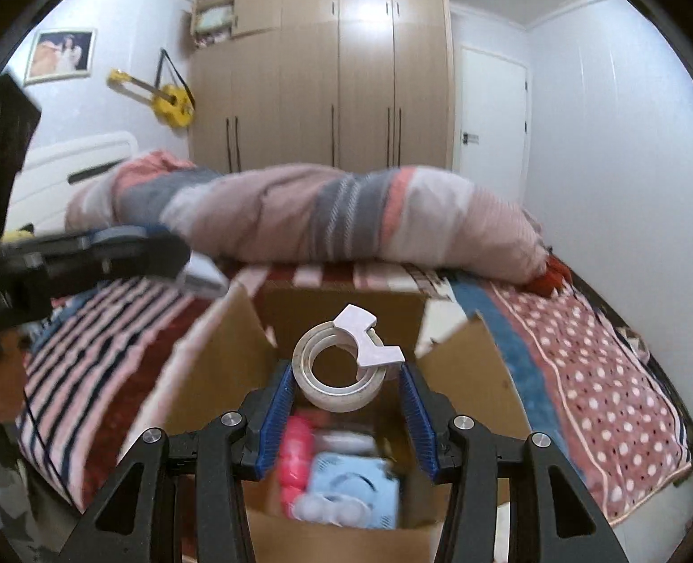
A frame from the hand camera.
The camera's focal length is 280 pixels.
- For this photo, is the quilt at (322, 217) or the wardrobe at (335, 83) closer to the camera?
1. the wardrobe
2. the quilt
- 2
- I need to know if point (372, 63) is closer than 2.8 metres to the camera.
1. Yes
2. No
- 1
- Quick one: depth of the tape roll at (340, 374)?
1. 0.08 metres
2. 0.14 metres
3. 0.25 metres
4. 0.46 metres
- 3
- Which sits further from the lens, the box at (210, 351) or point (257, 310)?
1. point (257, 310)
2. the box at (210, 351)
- 1
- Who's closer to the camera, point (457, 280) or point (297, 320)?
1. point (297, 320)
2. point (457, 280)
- 1
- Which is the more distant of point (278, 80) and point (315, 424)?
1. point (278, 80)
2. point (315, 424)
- 1
